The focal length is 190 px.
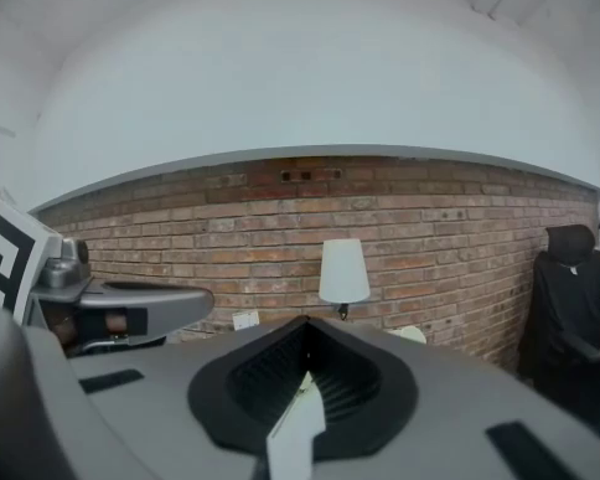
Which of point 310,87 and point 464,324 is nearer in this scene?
point 310,87

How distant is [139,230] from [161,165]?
1.147 feet

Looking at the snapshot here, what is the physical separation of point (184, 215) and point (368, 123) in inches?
30.26

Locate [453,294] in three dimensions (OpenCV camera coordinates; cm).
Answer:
(64.4, 24.2, 64.3)

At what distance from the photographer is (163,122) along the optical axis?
55.3 centimetres

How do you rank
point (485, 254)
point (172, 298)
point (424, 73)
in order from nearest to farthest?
point (172, 298) < point (424, 73) < point (485, 254)

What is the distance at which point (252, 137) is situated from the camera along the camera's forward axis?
0.54m

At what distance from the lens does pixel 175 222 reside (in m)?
0.70

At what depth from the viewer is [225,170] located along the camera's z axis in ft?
2.26

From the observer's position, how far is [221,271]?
2.282 feet

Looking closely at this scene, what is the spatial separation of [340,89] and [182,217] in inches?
30.09

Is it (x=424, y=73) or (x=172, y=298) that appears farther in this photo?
(x=424, y=73)

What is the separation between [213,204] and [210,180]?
0.10 metres

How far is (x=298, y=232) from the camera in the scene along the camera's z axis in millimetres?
676

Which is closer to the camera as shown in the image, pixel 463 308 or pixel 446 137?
pixel 446 137

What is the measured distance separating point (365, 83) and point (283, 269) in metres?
0.73

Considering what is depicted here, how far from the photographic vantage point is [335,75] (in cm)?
51.7

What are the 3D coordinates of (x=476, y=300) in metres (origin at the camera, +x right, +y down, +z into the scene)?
(0.795, 0.292, 0.635)

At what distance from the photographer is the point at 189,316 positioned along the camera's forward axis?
0.427 ft

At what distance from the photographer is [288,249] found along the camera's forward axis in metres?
0.68

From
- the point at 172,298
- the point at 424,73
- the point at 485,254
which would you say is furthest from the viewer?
the point at 485,254

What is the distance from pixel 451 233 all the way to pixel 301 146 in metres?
0.69

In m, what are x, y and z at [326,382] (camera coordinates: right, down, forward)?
(0.014, 0.079, 0.090)
